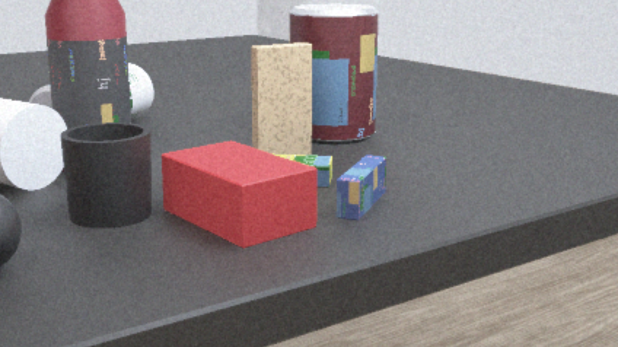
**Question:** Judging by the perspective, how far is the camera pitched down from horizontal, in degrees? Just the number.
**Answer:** 16

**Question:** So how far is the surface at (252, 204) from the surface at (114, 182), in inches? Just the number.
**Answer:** 3.4

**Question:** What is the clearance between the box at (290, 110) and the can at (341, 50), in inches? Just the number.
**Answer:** 1.0

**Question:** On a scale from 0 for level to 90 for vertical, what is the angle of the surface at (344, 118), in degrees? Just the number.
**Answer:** 90

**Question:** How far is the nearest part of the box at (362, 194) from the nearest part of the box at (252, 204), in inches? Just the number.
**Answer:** 0.8

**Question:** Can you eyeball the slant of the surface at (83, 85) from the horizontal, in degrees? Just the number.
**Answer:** 90

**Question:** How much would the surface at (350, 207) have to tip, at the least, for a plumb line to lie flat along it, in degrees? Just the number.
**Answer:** 0

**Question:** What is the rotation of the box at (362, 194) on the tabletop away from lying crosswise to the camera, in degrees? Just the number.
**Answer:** 69

